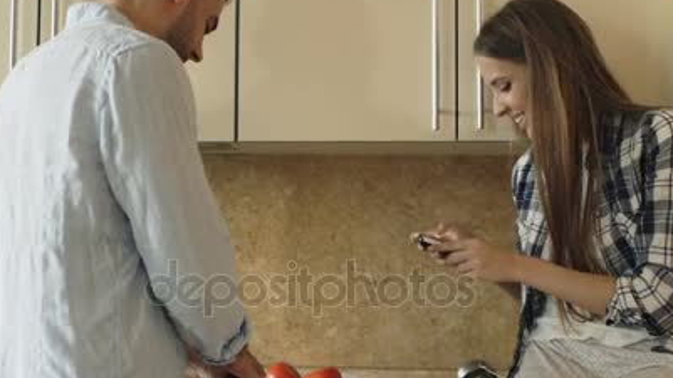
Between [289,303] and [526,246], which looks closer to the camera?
[526,246]

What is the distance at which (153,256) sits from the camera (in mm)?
1035

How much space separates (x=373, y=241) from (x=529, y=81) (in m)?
0.61

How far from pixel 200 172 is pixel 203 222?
63mm

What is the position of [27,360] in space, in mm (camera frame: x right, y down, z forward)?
(-364, 202, 1052)

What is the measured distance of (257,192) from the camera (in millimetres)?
1955

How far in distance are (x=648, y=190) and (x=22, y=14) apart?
1127 mm

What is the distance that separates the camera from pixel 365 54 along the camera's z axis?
1598mm

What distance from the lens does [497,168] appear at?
1927 mm

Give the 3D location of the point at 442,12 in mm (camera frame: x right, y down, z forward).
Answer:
(187, -312, 1600)

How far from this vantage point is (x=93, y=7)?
117 centimetres

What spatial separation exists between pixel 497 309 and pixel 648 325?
24.9 inches

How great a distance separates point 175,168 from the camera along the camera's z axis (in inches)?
40.5

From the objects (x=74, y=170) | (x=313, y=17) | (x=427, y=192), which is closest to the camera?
(x=74, y=170)

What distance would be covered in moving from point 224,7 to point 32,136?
600 mm

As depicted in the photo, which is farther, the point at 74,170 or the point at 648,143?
the point at 648,143

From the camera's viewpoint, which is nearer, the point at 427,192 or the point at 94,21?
the point at 94,21

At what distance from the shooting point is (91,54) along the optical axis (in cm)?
104

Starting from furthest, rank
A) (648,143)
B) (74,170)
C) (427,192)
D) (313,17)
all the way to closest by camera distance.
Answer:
1. (427,192)
2. (313,17)
3. (648,143)
4. (74,170)

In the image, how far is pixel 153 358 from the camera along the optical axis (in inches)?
42.2

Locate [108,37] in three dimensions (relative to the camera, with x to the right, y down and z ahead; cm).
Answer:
(-27, -18, 105)

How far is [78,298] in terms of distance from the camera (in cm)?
103

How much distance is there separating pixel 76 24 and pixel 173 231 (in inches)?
12.8
